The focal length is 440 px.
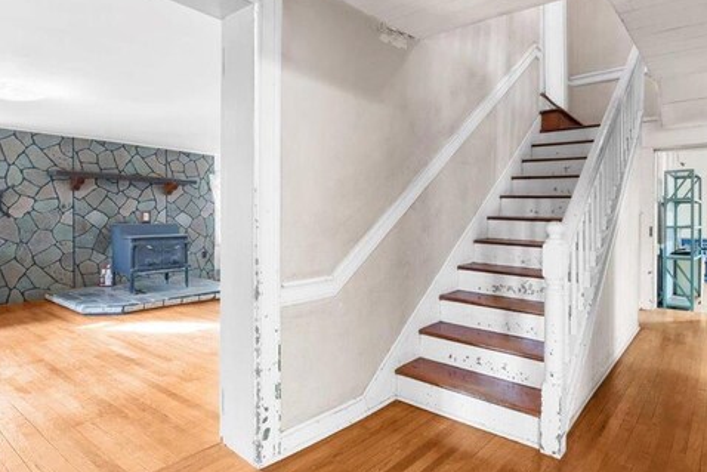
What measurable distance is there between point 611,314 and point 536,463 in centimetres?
147

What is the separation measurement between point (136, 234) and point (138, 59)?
3407 millimetres

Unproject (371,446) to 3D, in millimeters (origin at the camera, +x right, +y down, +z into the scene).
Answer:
(92, 960, 2046)

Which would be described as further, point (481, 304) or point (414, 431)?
point (481, 304)

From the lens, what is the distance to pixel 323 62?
205 cm

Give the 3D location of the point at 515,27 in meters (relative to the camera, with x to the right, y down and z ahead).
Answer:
(1.44, -1.85, 3.74)

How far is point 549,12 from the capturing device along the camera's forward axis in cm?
447

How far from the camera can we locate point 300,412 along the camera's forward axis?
205cm

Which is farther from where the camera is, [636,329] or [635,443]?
[636,329]

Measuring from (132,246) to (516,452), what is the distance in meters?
5.39

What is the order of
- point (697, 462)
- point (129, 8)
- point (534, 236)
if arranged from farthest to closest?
point (534, 236) > point (129, 8) > point (697, 462)

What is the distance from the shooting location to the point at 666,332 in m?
3.70

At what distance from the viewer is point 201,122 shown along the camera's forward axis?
5357mm

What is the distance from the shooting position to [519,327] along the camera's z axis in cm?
248

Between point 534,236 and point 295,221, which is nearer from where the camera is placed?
point 295,221

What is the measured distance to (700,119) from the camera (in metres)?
3.65

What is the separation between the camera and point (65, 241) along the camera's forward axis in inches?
250

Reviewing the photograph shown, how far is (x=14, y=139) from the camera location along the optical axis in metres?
5.92

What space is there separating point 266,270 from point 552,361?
1.30 meters

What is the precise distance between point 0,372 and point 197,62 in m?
2.59

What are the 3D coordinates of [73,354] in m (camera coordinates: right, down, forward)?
(-2.19, 0.93, 3.71)

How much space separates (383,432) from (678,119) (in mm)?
3815

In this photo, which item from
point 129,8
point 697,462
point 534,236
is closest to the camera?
point 697,462
